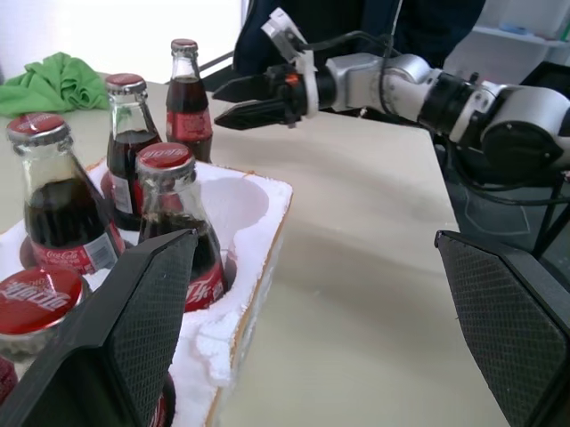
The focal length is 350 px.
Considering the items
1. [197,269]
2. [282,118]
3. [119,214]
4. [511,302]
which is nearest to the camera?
[511,302]

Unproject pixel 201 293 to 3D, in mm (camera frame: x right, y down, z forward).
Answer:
(-49, 48, 215)

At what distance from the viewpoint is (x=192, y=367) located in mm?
181

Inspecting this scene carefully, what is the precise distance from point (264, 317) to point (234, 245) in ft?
0.315

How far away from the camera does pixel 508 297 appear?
7.0cm

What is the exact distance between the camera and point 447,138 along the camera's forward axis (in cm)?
36.9

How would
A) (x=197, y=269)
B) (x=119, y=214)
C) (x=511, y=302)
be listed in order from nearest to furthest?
1. (x=511, y=302)
2. (x=197, y=269)
3. (x=119, y=214)

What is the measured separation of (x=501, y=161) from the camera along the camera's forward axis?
0.322 meters

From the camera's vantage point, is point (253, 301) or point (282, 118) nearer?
point (253, 301)

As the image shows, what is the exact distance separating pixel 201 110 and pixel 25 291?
1.083ft

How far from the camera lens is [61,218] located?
0.210 metres

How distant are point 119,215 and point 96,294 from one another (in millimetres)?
248

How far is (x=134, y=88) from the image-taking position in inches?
10.08

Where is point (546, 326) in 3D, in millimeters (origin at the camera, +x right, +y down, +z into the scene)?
(46, 20, 61)

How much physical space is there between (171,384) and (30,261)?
129mm

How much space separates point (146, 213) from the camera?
0.641ft

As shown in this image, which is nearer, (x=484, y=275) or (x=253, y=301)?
(x=484, y=275)

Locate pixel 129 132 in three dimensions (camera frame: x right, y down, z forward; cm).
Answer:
(-11.8, -6.2, 27.1)

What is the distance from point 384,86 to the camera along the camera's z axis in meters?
0.369

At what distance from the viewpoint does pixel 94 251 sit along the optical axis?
226mm

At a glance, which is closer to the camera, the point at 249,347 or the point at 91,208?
the point at 91,208

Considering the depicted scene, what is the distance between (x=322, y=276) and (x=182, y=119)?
0.235 m

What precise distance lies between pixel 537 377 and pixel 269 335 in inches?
10.20
